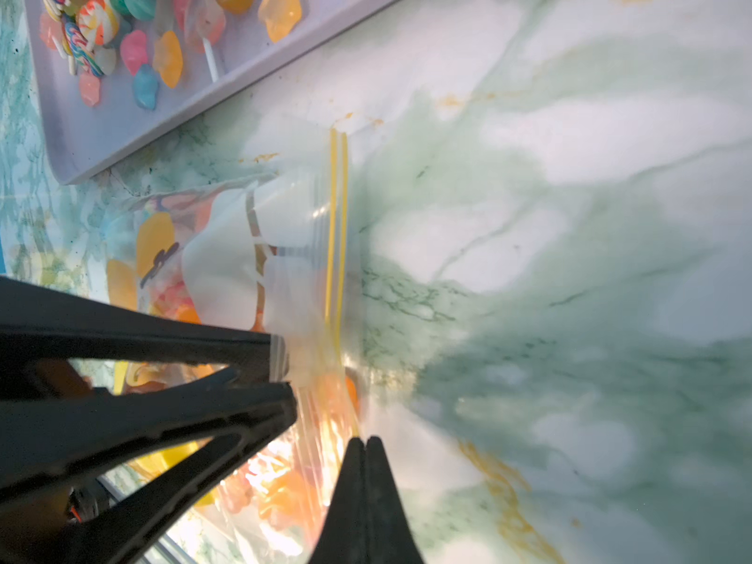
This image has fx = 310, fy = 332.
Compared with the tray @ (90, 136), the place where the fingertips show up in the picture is lower.
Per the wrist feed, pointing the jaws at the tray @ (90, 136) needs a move up.
